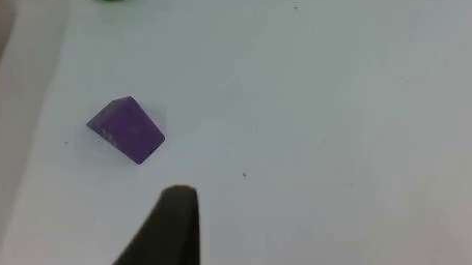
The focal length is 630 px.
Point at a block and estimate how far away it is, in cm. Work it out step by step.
Location: (123, 124)
Edge pixels: (113, 144), (145, 112)
Apparent span = sqrt((145 - 113)^2 + (144 - 112)^2) = 45 px
Physical span ≈ 3.2 cm
Distance = focal length * physical span / apparent span = 630 * 3.2 / 45 = 44.8 cm
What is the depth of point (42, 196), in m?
0.446
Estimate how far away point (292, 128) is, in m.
0.468
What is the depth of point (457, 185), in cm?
42.8
